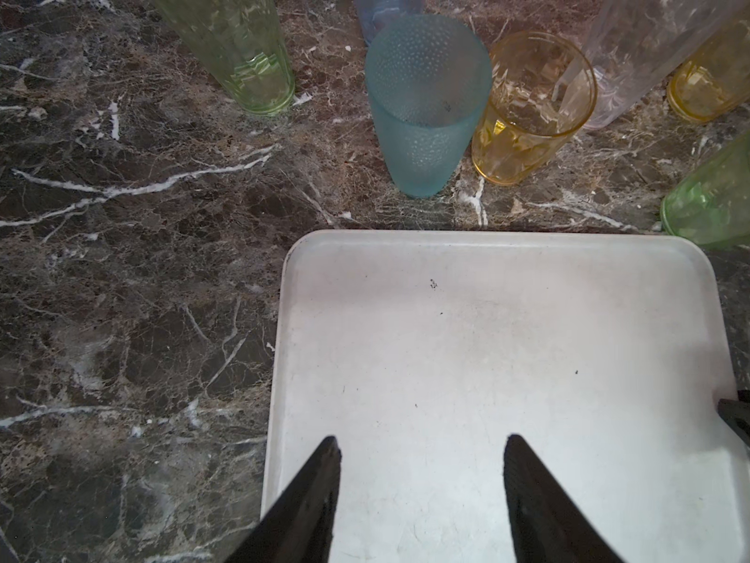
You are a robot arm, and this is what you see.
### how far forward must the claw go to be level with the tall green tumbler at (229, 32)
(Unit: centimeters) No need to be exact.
Still 22 centimeters.

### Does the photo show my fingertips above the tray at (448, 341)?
No.

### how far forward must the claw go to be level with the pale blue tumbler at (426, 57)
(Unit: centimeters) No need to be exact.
Still 17 centimeters.

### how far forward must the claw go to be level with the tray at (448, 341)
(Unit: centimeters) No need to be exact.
Still 16 centimeters.

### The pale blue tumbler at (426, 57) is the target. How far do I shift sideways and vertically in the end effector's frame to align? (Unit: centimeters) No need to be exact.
The gripper should go 1 centimeter right and 11 centimeters up.

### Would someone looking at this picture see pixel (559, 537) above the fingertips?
No.

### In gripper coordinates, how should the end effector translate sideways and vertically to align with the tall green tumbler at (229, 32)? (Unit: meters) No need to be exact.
Move 0.13 meters left and 0.13 meters up.

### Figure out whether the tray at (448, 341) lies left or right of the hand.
I'm going with right.

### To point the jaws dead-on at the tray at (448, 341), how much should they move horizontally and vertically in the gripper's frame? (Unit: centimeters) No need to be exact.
To center the tray at (448, 341) on the tool axis, the gripper moves 3 centimeters right and 8 centimeters down.

